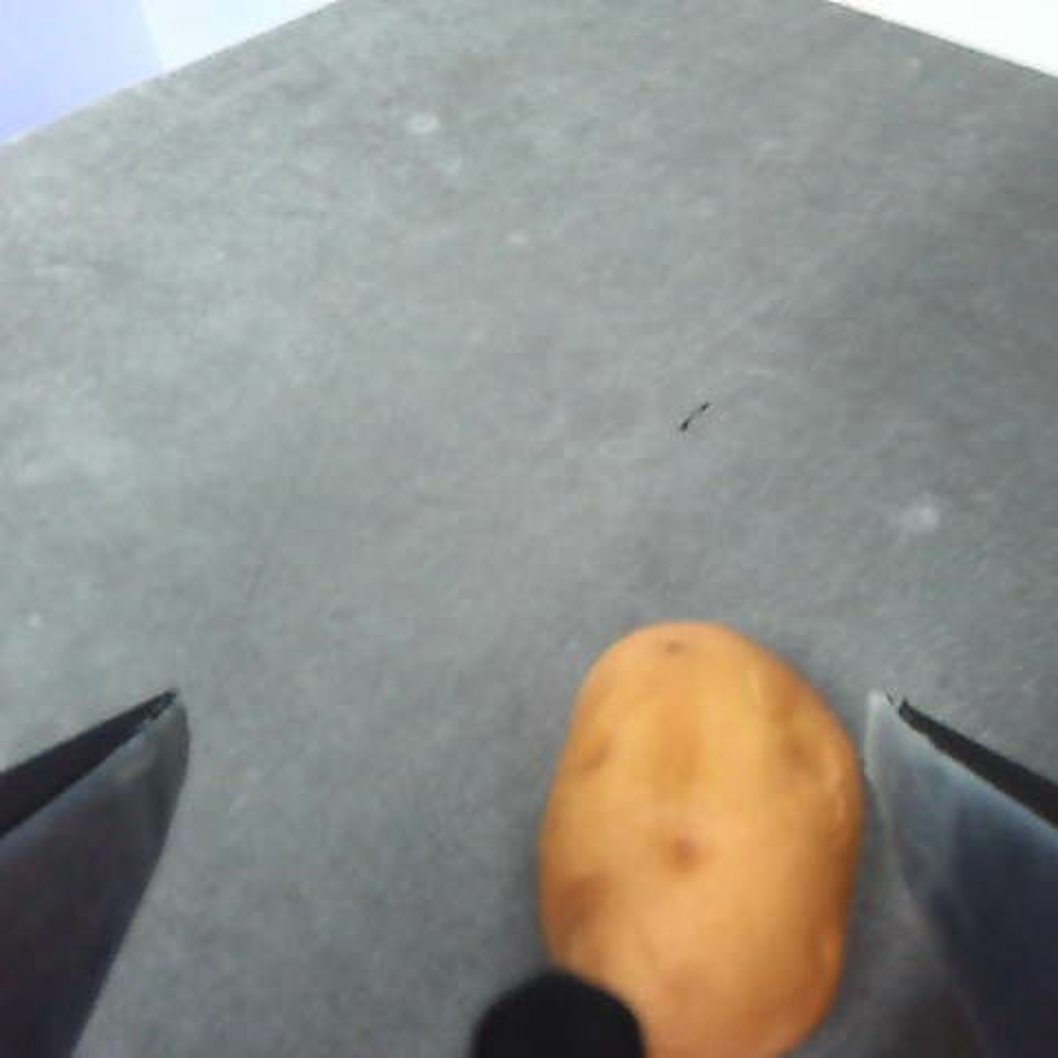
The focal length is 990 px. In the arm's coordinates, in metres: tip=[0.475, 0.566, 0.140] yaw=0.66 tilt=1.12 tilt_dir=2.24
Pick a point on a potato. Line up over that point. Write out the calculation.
Potato: pixel (704, 838)
Where the gripper would land: (550, 935)
Gap right in the picture ~ 0.029 m
Gap up in the picture ~ 0.009 m
Picture right, in the arm's axes = (cos(yaw), sin(yaw)) = (cos(0.66), sin(0.66)) = (0.790, 0.613)
Picture up, in the arm's axes = (-sin(yaw), cos(yaw)) = (-0.613, 0.790)
Move = gap right * picture right + gap up * picture up = 0.029 * (0.790, 0.613) + 0.009 * (-0.613, 0.790) = (0.017, 0.025) m
Target = tip + move = (0.475, 0.566) + (0.017, 0.025) = (0.492, 0.591) m
Distance to move = sqrt(0.017**2 + 0.025**2) = 0.030 m
Lined up before the move (within 0.02 m)? 0.030 >= 0.02, so no
